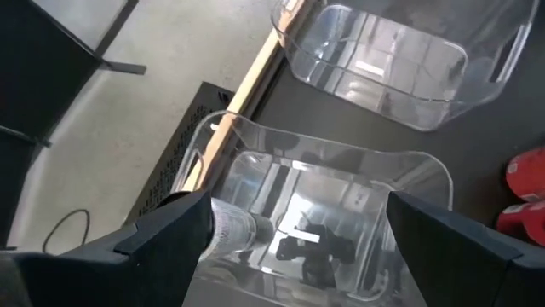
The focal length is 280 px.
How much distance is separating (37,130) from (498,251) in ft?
6.046

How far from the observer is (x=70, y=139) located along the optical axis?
143.5cm

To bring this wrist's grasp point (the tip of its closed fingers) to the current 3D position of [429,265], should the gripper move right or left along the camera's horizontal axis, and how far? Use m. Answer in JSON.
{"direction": "right", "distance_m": 0.037}

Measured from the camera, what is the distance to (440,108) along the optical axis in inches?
11.97

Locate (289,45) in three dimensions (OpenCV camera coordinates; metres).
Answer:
(0.018, -0.141, 0.351)

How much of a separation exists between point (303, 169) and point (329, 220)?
7.5cm

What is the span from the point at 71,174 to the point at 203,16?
108.9cm

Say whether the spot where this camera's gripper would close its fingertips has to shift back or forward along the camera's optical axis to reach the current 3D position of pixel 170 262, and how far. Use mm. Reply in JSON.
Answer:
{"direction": "back", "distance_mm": 35}

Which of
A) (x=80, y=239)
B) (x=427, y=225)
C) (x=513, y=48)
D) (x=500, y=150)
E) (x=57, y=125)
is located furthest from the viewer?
(x=57, y=125)

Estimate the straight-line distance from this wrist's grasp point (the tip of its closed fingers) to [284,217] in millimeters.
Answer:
258

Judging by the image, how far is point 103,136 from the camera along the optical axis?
1411 mm

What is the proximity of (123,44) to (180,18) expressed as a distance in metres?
0.359

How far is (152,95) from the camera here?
1.438 meters

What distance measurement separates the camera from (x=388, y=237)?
0.337m

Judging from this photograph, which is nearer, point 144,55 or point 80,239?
point 80,239

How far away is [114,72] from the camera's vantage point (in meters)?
1.511

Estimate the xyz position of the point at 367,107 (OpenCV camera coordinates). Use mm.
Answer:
(129, -67, 385)

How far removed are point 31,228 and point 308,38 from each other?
5.339ft

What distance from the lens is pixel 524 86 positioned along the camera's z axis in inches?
14.37

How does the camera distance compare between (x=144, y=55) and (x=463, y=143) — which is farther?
(x=144, y=55)

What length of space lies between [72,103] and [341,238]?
1.701 meters

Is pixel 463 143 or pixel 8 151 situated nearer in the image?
pixel 463 143

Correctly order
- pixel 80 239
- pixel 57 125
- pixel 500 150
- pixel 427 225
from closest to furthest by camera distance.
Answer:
pixel 427 225 < pixel 500 150 < pixel 80 239 < pixel 57 125

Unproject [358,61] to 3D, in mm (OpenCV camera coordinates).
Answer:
(123, -140, 408)

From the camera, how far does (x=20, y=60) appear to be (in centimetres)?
117.9

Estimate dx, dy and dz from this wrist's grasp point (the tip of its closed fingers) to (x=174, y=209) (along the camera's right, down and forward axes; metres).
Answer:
(-0.042, -0.002, -0.023)

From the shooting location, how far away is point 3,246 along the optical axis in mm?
1289
